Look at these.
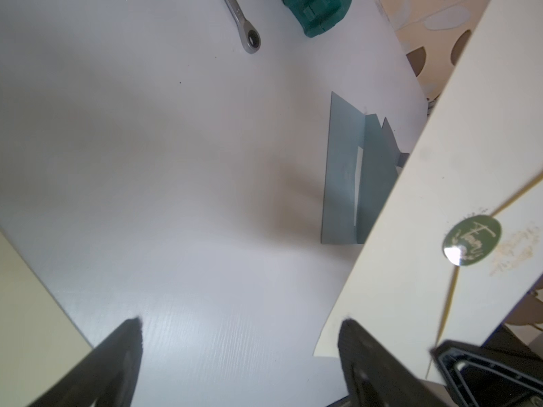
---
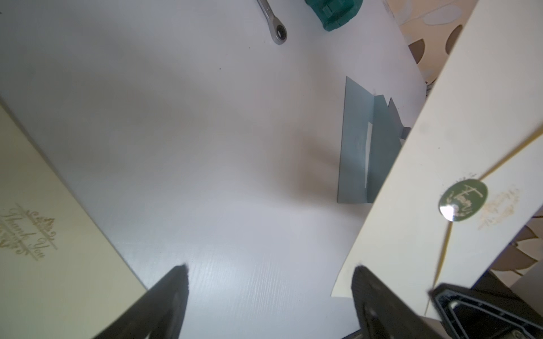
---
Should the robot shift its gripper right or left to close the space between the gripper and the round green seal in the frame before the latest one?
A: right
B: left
A
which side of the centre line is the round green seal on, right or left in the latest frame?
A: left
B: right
B
